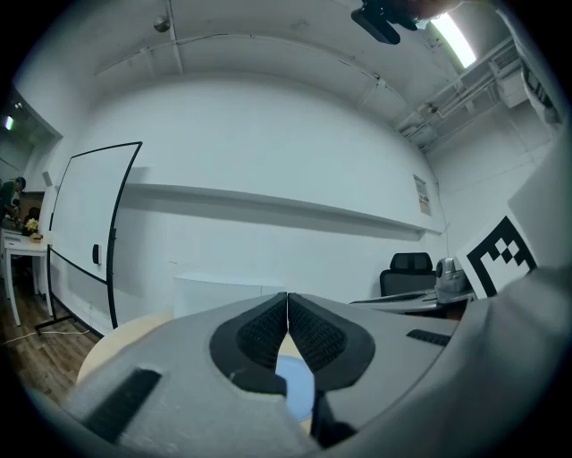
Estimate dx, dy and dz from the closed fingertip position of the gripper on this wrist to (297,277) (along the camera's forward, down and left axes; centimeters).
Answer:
(81.8, 31.1, -7.0)

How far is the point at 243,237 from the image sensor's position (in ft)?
2.920

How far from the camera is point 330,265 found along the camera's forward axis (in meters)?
1.001

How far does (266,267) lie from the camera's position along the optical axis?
0.894 metres

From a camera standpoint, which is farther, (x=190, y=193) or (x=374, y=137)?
(x=374, y=137)

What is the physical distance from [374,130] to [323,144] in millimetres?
1004

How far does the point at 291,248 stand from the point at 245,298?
54.0 cm

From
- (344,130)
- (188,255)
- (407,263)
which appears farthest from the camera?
(344,130)

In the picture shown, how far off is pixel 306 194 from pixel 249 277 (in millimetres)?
672

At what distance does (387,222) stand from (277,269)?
1135mm

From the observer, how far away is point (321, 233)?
3.367ft

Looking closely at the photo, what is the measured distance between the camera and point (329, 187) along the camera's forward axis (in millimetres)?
930

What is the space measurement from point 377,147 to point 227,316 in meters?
1.846

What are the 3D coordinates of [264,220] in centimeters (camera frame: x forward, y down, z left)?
(93.9, -4.6, 15.7)

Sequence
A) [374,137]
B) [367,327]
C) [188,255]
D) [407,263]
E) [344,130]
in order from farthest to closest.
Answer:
[374,137], [344,130], [407,263], [188,255], [367,327]

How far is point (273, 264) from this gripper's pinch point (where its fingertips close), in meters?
0.829

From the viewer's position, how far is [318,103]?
3.676 ft

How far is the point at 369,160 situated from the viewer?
3.695 ft

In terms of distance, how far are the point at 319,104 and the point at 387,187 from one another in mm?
1123

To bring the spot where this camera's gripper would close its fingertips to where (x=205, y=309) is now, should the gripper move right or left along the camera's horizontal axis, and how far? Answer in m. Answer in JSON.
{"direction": "left", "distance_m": 0.317}

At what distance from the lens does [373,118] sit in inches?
53.62

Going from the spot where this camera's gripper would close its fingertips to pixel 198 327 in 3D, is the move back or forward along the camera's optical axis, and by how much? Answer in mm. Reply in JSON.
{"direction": "back", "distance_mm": 59}

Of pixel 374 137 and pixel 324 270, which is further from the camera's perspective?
pixel 374 137

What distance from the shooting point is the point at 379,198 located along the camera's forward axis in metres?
1.060

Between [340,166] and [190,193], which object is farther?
[340,166]

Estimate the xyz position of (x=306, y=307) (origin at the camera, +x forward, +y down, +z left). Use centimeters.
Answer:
(8.4, 5.5, -1.4)

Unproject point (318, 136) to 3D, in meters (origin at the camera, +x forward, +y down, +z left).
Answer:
(1.009, -0.774, -0.275)
